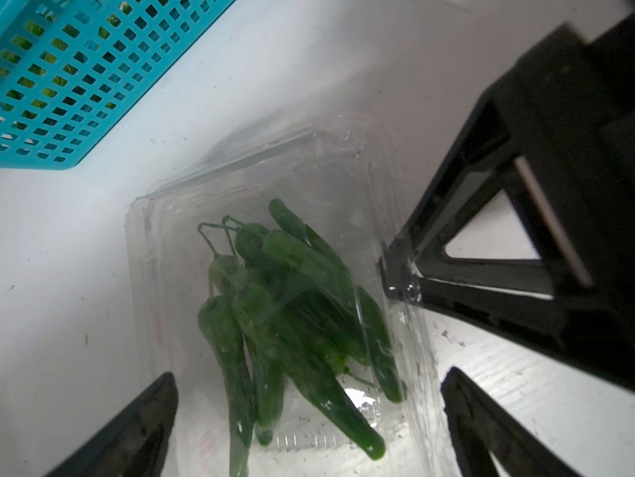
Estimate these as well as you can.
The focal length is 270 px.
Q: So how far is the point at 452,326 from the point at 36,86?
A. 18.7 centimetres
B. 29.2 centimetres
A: B
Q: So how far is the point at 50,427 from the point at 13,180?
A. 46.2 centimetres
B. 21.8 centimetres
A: B
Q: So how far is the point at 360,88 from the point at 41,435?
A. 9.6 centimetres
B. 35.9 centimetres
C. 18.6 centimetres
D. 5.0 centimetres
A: B
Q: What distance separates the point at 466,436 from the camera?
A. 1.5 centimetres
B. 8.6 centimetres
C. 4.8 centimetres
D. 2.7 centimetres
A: B
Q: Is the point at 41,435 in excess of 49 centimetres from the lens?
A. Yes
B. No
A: B
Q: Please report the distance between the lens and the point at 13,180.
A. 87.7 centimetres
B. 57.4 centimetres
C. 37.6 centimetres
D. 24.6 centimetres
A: D
